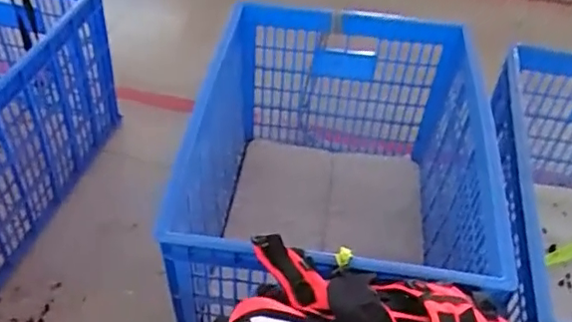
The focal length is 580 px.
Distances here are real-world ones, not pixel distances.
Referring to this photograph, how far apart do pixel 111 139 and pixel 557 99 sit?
1294mm

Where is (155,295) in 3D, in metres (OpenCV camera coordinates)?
(-0.322, 0.333, 1.414)

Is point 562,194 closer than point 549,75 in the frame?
No

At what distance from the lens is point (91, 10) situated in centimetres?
145.5

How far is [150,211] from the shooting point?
60.25 inches

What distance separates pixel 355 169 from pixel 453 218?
0.344 metres

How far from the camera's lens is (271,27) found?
1.481 metres

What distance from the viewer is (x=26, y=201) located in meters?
1.448

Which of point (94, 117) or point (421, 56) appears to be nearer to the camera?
point (421, 56)

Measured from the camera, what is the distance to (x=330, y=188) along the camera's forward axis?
61.27 inches

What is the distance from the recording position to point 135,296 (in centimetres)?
143.4

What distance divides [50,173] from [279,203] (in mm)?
615

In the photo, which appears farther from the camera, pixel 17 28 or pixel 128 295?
pixel 17 28

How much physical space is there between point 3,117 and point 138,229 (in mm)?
434

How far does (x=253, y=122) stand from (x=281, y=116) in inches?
3.68

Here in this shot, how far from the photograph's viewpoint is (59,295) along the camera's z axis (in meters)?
1.349

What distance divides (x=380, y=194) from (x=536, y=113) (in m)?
0.444

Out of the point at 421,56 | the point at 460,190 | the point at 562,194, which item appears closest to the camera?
the point at 460,190

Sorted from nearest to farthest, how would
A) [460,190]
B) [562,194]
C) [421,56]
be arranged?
1. [460,190]
2. [421,56]
3. [562,194]

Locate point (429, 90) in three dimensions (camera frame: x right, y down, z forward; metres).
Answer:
(0.387, -0.190, 1.578)

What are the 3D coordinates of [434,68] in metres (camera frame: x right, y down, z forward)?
(0.388, -0.242, 1.533)

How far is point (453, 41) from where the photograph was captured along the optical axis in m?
1.436

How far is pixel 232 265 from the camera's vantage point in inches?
39.95
